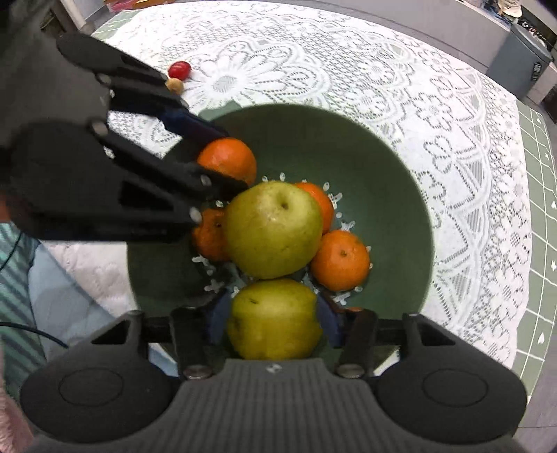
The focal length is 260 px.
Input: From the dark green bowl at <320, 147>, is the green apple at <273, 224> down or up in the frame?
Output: Down.
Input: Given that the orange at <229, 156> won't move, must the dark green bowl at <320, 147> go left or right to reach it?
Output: Left.
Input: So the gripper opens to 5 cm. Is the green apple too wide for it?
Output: Yes.
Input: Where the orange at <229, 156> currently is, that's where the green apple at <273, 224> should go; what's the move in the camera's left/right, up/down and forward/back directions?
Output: Left 3.0 cm / up 4.6 cm / forward 1.7 cm.
